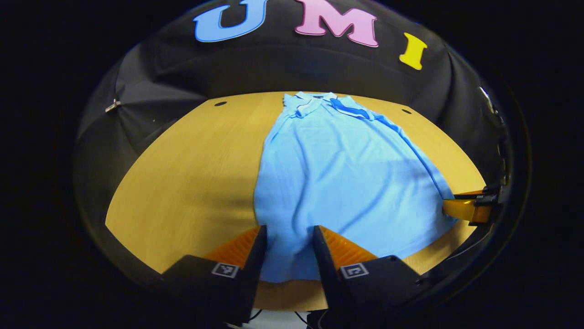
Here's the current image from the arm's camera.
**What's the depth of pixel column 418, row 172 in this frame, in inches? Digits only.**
7.9

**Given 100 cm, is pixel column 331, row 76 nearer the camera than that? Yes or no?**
Yes.

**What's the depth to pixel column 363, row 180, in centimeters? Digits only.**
19.6

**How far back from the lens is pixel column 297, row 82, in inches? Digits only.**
21.0

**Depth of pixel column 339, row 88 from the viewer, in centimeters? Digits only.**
54.7

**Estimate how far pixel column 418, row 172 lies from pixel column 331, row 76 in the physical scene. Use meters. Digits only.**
0.535

